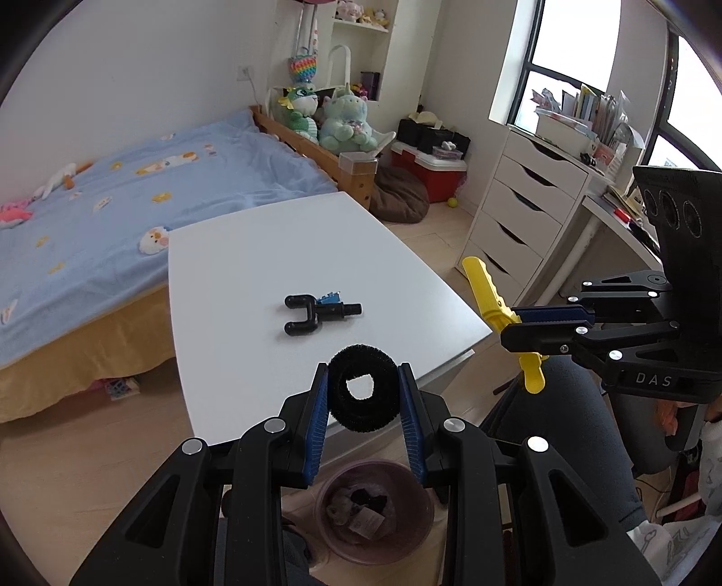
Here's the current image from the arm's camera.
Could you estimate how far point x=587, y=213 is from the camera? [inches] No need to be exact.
26 in

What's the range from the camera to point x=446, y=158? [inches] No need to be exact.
57 in

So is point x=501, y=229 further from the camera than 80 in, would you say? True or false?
False

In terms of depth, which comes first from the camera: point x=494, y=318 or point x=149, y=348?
Point x=494, y=318

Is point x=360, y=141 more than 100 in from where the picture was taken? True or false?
False

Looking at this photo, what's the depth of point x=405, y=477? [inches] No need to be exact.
18 in

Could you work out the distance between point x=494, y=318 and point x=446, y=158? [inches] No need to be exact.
64 in

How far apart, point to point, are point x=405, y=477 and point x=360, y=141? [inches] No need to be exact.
49 in

